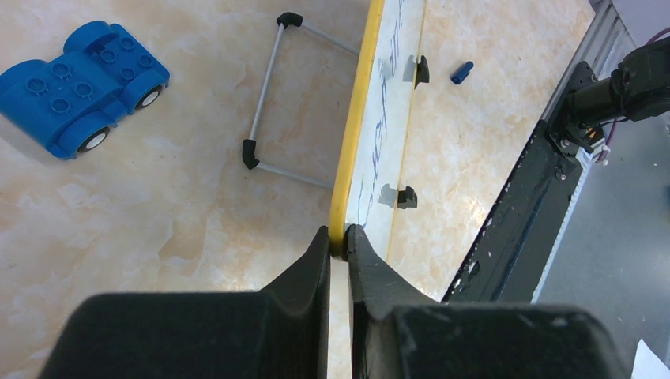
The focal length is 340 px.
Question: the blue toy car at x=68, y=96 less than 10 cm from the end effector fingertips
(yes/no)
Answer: No.

